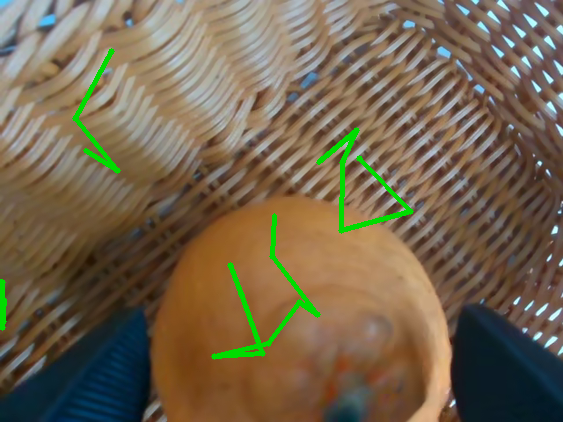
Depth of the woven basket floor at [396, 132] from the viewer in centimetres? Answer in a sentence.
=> In this image, the depth of the woven basket floor at [396, 132] is roughly 19.4cm.
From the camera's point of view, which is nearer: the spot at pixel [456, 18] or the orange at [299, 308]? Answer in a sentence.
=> Looking at the spot at pixel [456, 18] and the orange at [299, 308], the camera sits closer to the orange at [299, 308].
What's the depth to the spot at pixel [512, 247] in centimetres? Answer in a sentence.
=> The estimated depth of the spot at pixel [512, 247] from the camera is 20.0cm.
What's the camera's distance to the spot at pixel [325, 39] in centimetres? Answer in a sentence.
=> The distance from the camera to the spot at pixel [325, 39] is 18.0cm.
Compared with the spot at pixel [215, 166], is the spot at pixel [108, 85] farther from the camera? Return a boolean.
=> False
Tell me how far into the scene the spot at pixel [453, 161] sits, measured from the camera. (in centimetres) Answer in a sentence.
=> Measured from the camera, the spot at pixel [453, 161] is 19.9cm away.
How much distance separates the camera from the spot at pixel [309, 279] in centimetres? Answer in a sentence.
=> The distance between the lens and the spot at pixel [309, 279] is 11.2cm.
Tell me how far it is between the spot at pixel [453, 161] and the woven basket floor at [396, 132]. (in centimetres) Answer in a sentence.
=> Measured in 3D, the distance from the spot at pixel [453, 161] to the woven basket floor at [396, 132] is 2.5cm.
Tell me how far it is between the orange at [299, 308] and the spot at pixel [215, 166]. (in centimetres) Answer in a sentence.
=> Between the orange at [299, 308] and the spot at pixel [215, 166], the distance is 8.2cm.
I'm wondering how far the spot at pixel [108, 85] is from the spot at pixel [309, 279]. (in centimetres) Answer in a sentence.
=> In the real scene, the spot at pixel [309, 279] and the spot at pixel [108, 85] are separated by 6.3cm, point to point.
